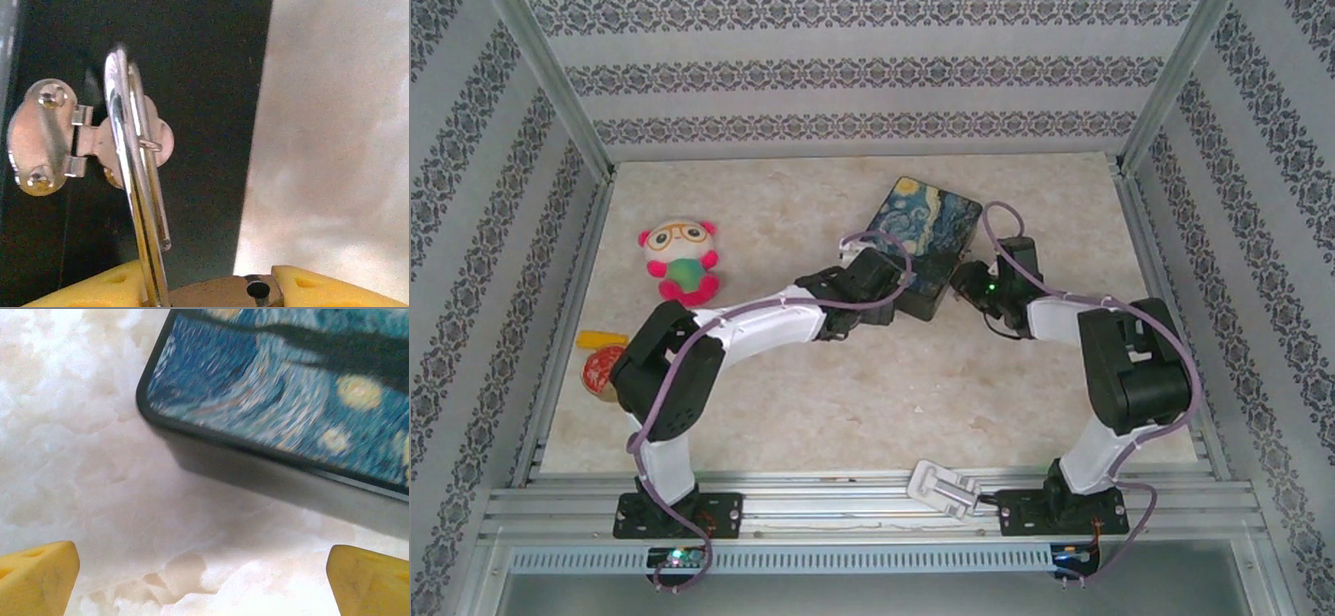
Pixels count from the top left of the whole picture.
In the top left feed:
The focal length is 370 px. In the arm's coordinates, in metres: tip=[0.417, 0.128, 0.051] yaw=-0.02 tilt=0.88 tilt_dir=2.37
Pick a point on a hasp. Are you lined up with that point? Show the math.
Hasp: pixel (62, 145)
Spot straight below the gripper: (209, 282)
Gap right in the picture ≈ -0.007 m
Gap up in the picture ≈ 0.033 m
Picture right, in the arm's axes = (cos(yaw), sin(yaw)) = (cos(-0.02), sin(-0.02)) = (1.000, -0.020)
Picture up, in the arm's axes = (-sin(yaw), cos(yaw)) = (0.020, 1.000)
Move = gap right * picture right + gap up * picture up = -0.007 * (1.000, -0.020) + 0.033 * (0.020, 1.000) = (-0.006, 0.033) m
New position = tip + move = (0.417, 0.128) + (-0.006, 0.033) = (0.411, 0.161) m
Distance to move = sqrt((-0.006)^2 + 0.033^2) = 0.034 m
Lined up (within 0.02 m)? 0.034 >= 0.02, so no
